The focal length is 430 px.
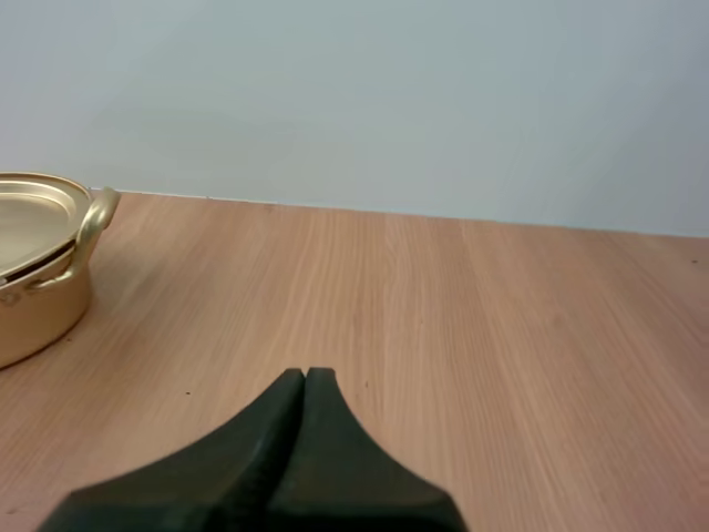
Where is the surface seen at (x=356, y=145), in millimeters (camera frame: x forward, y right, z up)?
(444, -1, 129)

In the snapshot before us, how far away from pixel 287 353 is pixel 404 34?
0.30m

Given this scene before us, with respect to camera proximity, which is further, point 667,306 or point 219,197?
point 219,197

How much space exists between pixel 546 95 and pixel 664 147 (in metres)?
0.14

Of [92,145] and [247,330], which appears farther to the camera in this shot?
[92,145]

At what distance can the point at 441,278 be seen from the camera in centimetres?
38.5

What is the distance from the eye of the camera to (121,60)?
0.41 metres

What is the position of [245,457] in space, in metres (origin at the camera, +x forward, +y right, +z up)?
(0.066, -0.017, -0.029)

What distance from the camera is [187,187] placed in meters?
0.48

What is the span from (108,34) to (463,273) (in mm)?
397

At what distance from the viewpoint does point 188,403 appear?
0.852 feet

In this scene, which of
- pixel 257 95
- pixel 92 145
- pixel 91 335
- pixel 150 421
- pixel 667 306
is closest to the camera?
pixel 150 421

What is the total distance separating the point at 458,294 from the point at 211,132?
299mm

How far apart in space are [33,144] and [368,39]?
1.232ft

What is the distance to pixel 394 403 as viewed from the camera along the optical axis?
26.9cm

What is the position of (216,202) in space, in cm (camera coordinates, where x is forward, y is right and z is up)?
(48.3, -15.8, 7.7)

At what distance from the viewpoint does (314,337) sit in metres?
0.31

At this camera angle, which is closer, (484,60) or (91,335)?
(91,335)

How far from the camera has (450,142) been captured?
1.435 feet

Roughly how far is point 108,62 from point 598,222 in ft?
1.76

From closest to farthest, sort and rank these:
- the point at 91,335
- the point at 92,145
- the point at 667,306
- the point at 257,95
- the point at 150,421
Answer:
the point at 150,421
the point at 91,335
the point at 667,306
the point at 257,95
the point at 92,145

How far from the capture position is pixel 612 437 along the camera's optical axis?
258 mm

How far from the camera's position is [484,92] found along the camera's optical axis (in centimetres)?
40.8
